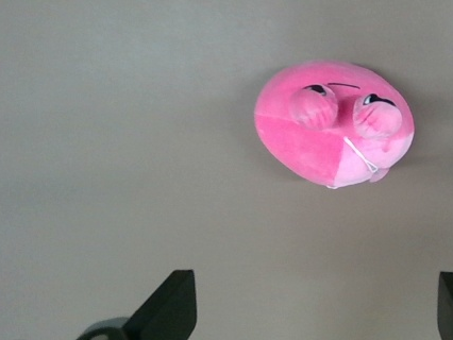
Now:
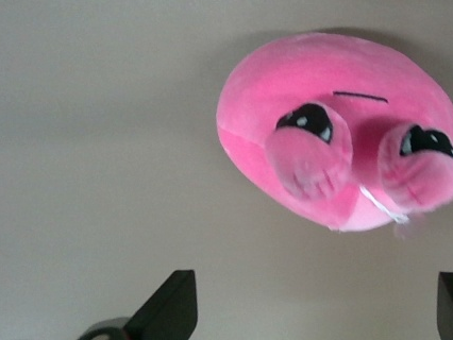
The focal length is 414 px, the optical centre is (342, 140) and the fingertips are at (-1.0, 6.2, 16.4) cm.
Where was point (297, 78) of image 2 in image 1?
[306, 77]
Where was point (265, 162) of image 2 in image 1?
[286, 129]
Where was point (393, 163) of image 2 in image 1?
[360, 109]
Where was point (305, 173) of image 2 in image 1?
[311, 107]
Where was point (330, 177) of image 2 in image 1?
[324, 112]
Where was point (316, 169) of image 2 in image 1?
[317, 105]
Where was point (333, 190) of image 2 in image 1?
[326, 121]
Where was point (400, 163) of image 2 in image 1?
[363, 108]
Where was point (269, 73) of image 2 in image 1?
[290, 77]
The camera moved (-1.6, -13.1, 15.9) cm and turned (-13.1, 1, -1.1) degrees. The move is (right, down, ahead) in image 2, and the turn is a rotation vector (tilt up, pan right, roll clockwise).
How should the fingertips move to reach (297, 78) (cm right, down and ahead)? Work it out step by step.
Match in image 1: (306, 77)
Lens distortion: small
Without the rotation = (306, 77) rotated by (13.1, -1, 1.1) degrees = (298, -26)
Shift in y = -26 - 78 = -104 px
Pixels from centre = -26 - 140 = -166 px
Depth = (focal length * move down - pixels from centre * move ahead) / shift = (414 * (-13.1) - (-166) * 15.9) / (-104) = (-5423.4 - (-2639.4)) / (-104) = -2784 / (-104) = 26.8 cm
Right of the camera = (x - centre x) * depth / focal length = (297 - 342) * 26.8 / 414 = -2.9 cm
Down from the camera = (y - centre y) * depth / focal length = (78 - 140) * 26.8 / 414 = -4.0 cm
From the fingertips = (right, down, depth) - fingertips = (-2.9, -4.0, 26.8) - (-1.0, 6.2, 16.4) = (-1.9, -10.2, 10.4) cm
Is that point where the fingertips would close? no
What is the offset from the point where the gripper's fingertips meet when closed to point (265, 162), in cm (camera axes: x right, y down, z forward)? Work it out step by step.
Match in image 1: (286, 129)
Lens distortion: small
Without the rotation = (286, 129) rotated by (13.1, -1, 1.1) degrees = (278, 31)
Shift in y = 31 - 162 = -131 px
Pixels from centre = 31 - 140 = -109 px
Depth = (focal length * move down - pixels from centre * move ahead) / shift = (414 * (-13.1) - (-109) * 15.9) / (-131) = (-5423.4 - (-1733.1)) / (-131) = -3690.3 / (-131) = 28.2 cm
Right of the camera = (x - centre x) * depth / focal length = (265 - 342) * 28.2 / 414 = -5.2 cm
Down from the camera = (y - centre y) * depth / focal length = (162 - 140) * 28.2 / 414 = 1.5 cm
From the fingertips = (right, down, depth) - fingertips = (-5.2, 1.5, 28.2) - (-1.0, 6.2, 16.4) = (-4.2, -4.7, 11.8) cm
Is that point where the fingertips would close? no
